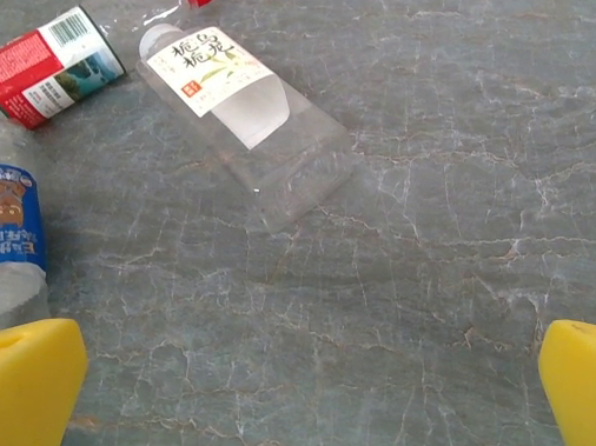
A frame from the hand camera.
Input: If the white-labelled bottle at x=224, y=91 stays put and the red-labelled bottle at x=47, y=67 is nudged sideways toward it, is the red-labelled bottle at x=47, y=67 nudged right or left?
[1] left
[2] right
Output: 2
Input: Using only one horizontal arrow key, which one, right or left, walks a crosshair from the red-labelled bottle at x=47, y=67 onto the white-labelled bottle at x=224, y=91?
[1] right
[2] left
Output: 1
